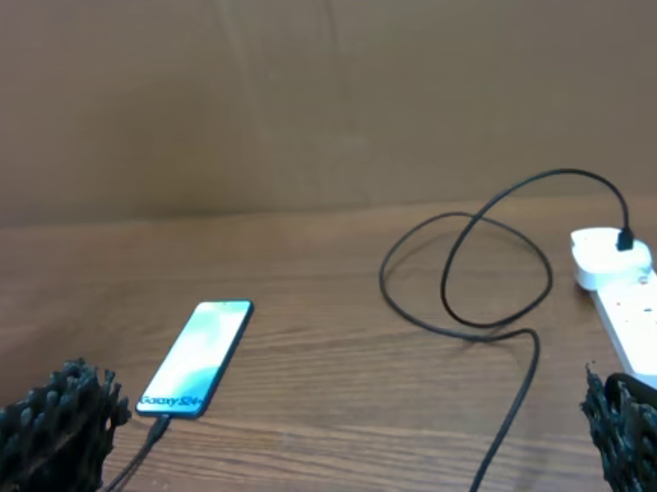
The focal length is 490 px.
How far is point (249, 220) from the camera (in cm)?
78.6
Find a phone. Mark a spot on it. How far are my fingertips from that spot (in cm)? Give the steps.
Where the fingertips would meet: at (359, 397), depth: about 9.5 cm
Phone: at (178, 394), depth: about 49.4 cm
Ahead = object depth - fingertip depth = 49.4 - 9.5 = 39.9 cm
Right of the fingertips: about -18.4 cm
Down from the fingertips: about 14.4 cm
Distance = sqrt(ahead^2 + right^2 + down^2) = sqrt(39.9^2 + (-18.4)^2 + 14.4^2) = 46.2 cm
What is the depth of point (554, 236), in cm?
61.1
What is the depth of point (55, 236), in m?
0.87
